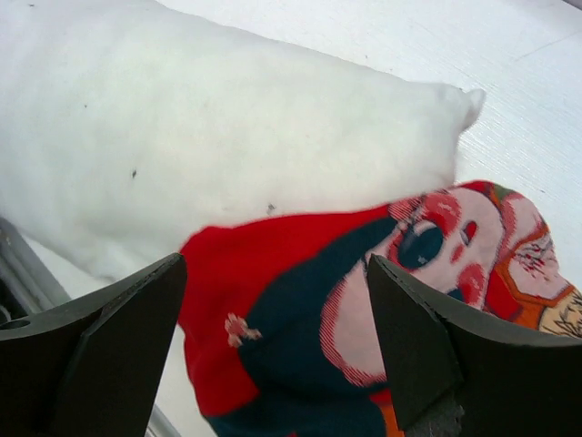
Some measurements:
**Which horizontal direction in the frame should the gripper slide to get away from the pillow at (227,118)?
(1) right
(2) left**
1

**For moving the pillow at (227,118) to the pillowcase at (291,300), state the direction in the image: up or down.
(1) down
(2) up**
1

